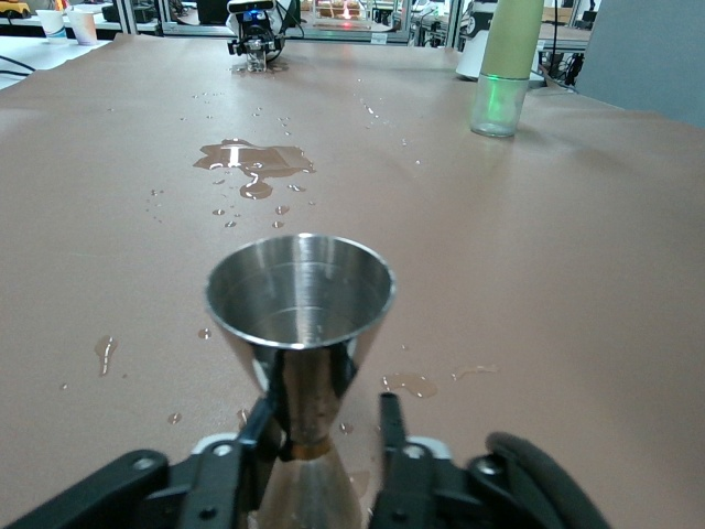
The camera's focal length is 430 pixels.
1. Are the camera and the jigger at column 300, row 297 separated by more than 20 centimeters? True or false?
False.
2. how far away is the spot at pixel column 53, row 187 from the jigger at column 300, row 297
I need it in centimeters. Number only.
41.3
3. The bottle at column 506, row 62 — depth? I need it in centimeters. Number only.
59.6
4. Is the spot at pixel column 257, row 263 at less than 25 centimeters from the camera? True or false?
True.
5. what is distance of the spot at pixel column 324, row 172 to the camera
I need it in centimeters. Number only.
49.1
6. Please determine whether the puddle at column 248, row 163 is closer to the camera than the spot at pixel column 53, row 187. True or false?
False.
